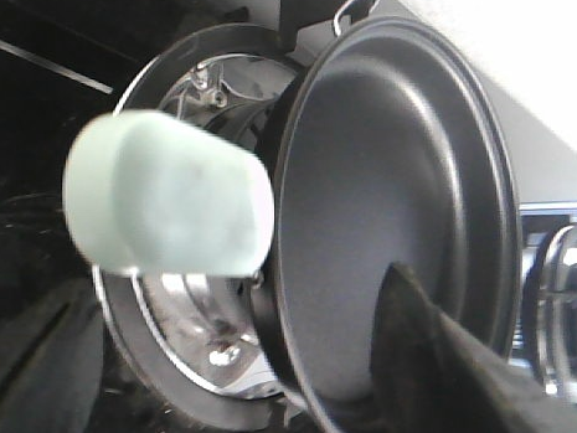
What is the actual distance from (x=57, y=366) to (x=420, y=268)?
20.9 centimetres

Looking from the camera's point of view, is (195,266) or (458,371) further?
(195,266)

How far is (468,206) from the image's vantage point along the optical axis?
29.4 centimetres

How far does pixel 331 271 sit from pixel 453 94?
10.3 cm

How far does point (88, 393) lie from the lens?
11.2 centimetres

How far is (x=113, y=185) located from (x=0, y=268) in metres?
0.123

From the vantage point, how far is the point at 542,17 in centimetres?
59.6

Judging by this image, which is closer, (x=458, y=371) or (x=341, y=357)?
(x=458, y=371)

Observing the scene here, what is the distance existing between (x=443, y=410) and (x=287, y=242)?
12.9 centimetres

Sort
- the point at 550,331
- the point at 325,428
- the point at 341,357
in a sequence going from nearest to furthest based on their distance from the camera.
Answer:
the point at 325,428 → the point at 341,357 → the point at 550,331

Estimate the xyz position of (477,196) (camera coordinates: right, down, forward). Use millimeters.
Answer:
(89, -10, 293)

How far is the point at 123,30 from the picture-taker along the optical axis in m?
0.240

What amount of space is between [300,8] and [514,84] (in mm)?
328

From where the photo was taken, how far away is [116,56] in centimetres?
23.7

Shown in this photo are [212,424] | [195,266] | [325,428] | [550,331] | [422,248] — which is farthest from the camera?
[550,331]

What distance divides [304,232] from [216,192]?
0.101 metres

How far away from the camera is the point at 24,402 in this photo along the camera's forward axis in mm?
81

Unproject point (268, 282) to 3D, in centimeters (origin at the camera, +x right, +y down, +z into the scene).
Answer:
(-0.6, 1.9, 17.6)

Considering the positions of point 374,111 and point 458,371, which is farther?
point 374,111

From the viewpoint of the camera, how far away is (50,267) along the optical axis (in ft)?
0.699

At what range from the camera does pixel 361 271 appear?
0.815 ft

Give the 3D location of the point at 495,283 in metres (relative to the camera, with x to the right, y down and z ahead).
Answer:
(0.095, 0.031, 0.288)

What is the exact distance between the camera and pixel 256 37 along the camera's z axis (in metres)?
0.280
